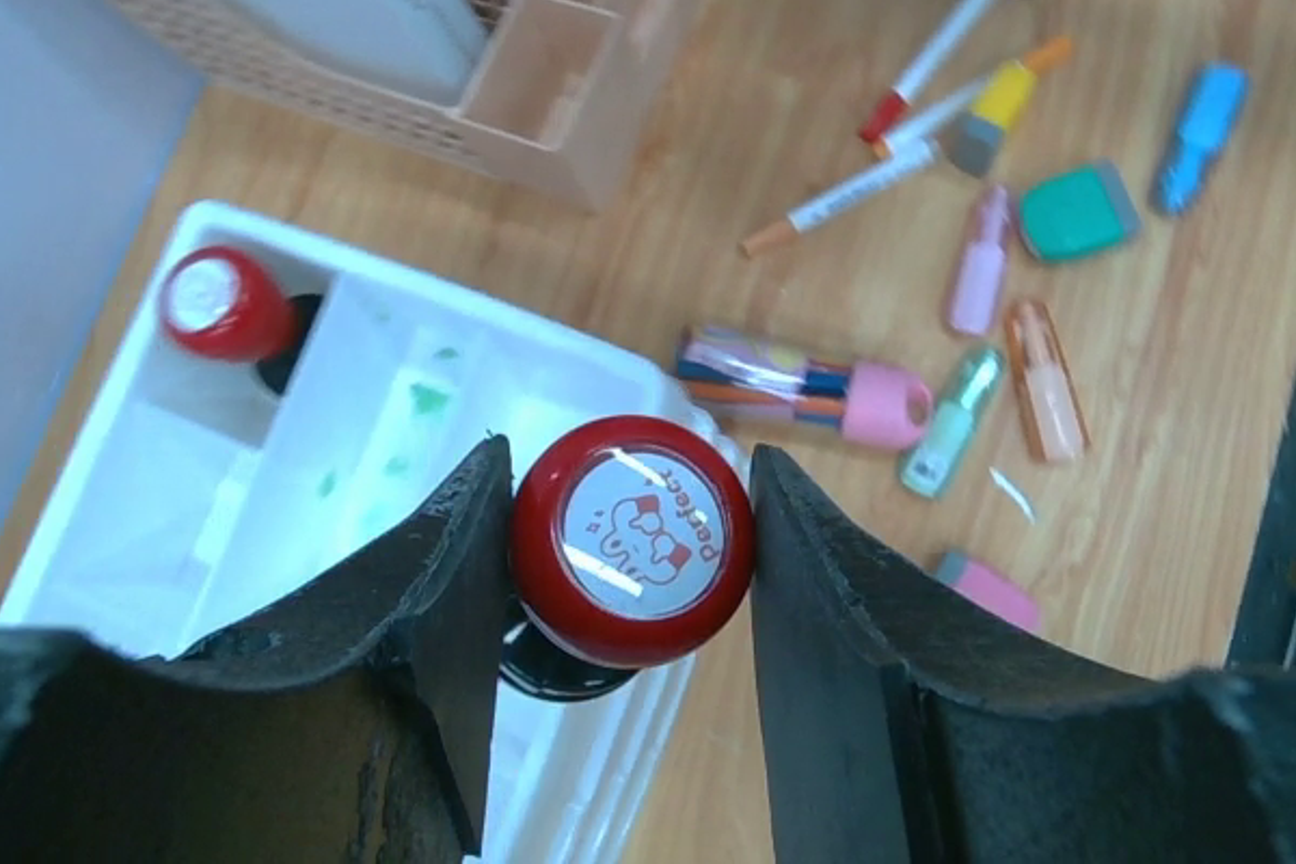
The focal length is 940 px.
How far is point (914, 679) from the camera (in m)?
0.063
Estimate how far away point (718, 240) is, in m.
0.547
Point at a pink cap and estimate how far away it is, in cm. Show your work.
Pixel: (891, 398)
Opposite edges: (879, 448), (895, 367)
Apparent size = sqrt((895 - 879)^2 + (448 - 367)^2) = 83 px
True size ≈ 4.1 cm
Depth = focal length * true size / apparent size = 940 * 4.1 / 83 = 46.4 cm
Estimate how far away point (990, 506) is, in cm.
47.7
